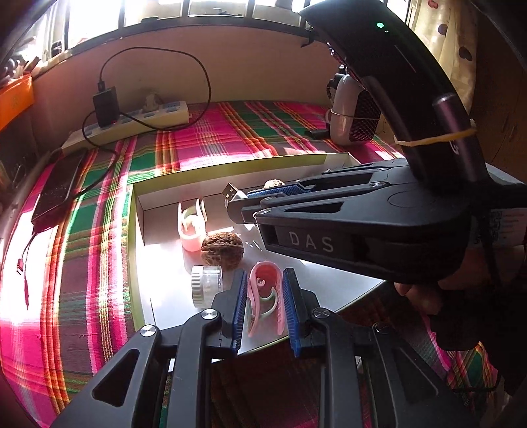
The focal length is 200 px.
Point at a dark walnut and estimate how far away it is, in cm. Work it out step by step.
Position in the image: (222, 249)
Opposite edges: (202, 243), (242, 255)
Size in pixels = sqrt((242 - 202)^2 + (255 - 243)^2) = 42 px
True size: about 2.9 cm
Distance from the camera = focal length * true size / size in pixels = 200 * 2.9 / 42 = 13.8 cm
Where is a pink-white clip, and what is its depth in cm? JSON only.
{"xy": [191, 220], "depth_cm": 15.1}
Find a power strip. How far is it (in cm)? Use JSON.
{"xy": [173, 113], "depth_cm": 28.4}
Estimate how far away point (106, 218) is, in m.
0.160
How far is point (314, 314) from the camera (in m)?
0.077
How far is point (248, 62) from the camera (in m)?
0.355
